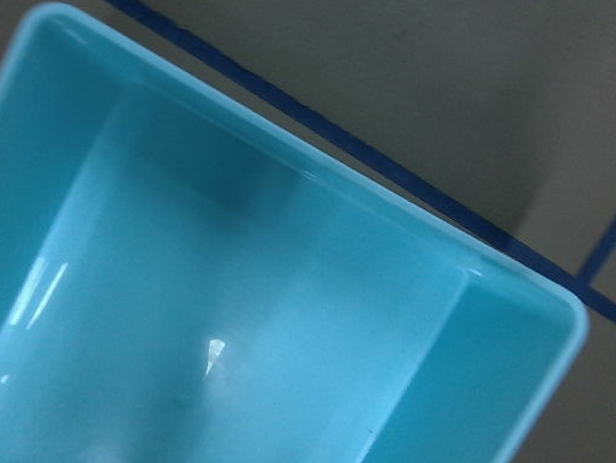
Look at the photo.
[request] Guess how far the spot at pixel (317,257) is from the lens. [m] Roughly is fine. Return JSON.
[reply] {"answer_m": 0.33}
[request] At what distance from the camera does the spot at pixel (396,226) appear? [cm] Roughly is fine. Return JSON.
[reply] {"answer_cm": 33}
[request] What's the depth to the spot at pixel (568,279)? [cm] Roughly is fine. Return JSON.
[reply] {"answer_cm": 34}
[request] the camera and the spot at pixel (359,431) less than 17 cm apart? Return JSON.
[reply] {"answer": false}
